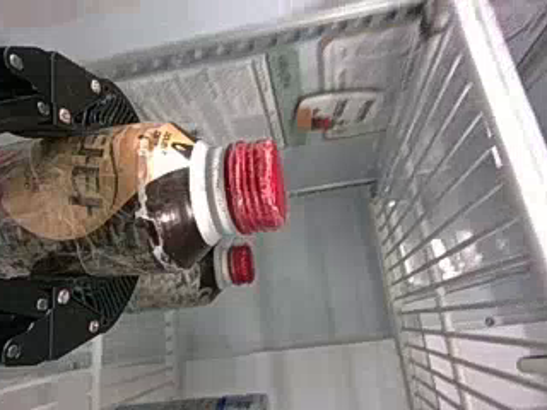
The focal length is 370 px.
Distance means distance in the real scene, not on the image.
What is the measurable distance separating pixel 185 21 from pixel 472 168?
173mm

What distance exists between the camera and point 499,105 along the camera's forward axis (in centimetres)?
14.8

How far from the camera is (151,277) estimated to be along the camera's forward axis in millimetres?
320

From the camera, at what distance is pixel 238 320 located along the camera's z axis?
1.566 ft

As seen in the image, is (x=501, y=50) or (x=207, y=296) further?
(x=207, y=296)

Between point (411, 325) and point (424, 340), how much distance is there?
40mm

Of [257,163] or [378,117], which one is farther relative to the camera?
[378,117]

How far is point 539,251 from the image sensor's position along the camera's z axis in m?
0.132

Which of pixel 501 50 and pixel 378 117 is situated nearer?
pixel 501 50

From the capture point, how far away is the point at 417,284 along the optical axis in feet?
1.133

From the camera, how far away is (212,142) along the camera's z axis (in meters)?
0.335

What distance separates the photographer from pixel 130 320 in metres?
0.376

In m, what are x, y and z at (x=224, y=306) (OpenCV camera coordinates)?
(-0.064, 0.133, 0.484)

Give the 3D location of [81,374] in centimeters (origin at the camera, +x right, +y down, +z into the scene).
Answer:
(-15.2, 13.4, 28.7)

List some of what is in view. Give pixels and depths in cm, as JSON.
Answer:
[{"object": "sticker", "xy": [342, 117], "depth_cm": 30.6}, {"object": "refrigerator wall", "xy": [329, 163], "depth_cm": 40.3}]

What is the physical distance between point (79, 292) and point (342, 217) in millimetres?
400

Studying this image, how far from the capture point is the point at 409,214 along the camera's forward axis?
335 mm

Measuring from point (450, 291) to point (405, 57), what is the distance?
16.8 cm
